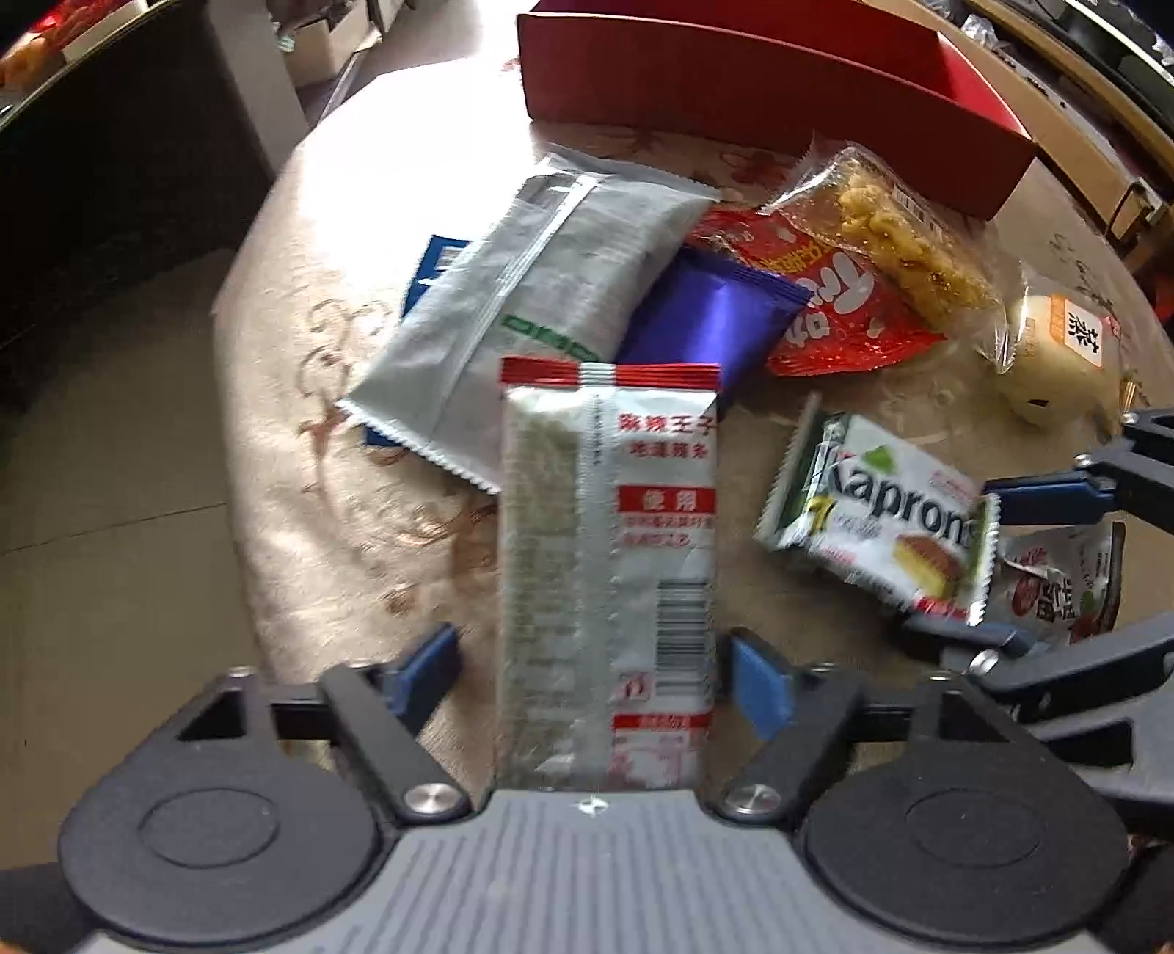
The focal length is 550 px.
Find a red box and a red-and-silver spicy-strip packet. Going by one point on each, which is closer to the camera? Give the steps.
Red box: at (764, 74), depth ≈ 18.7 cm
Red-and-silver spicy-strip packet: at (609, 459), depth ≈ 13.2 cm
Compare the depths: 13.2 < 18.7
Closer to the camera: red-and-silver spicy-strip packet
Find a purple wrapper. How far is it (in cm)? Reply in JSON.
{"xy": [711, 310], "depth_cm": 16.5}
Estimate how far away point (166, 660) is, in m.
0.401
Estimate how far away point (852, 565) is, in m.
0.140
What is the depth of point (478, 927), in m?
0.040
